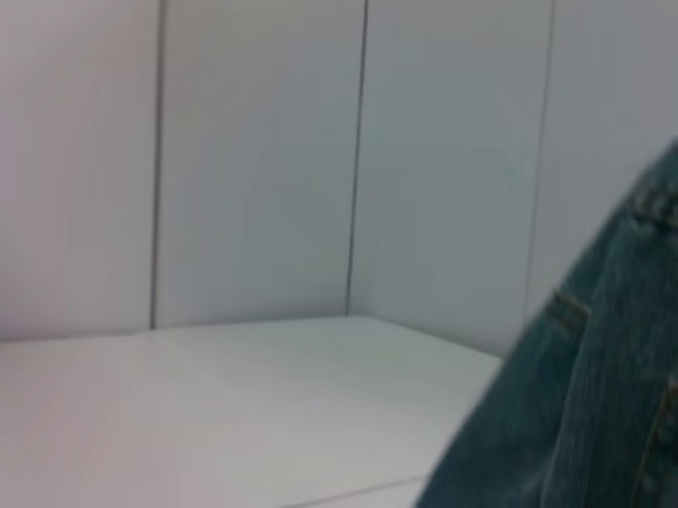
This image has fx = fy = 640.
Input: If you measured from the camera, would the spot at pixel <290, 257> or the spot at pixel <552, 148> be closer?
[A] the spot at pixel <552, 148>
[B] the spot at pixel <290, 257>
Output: A
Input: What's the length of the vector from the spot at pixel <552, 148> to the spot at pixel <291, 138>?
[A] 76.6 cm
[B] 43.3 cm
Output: B
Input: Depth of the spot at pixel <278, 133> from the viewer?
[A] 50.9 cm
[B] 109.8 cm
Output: B
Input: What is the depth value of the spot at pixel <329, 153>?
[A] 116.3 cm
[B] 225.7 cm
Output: A
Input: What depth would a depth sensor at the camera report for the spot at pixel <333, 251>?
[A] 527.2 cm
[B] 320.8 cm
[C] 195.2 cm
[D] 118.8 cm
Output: D
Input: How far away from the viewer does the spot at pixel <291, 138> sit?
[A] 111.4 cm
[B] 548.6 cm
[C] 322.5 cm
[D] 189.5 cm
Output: A
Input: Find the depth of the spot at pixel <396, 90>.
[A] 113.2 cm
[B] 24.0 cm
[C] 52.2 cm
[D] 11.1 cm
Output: A
